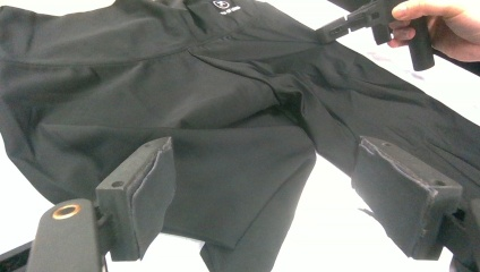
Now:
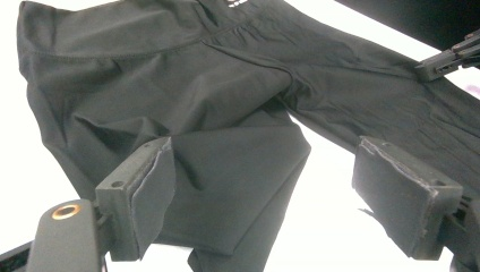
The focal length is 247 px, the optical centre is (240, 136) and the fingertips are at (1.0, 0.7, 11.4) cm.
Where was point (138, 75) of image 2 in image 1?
[117, 84]
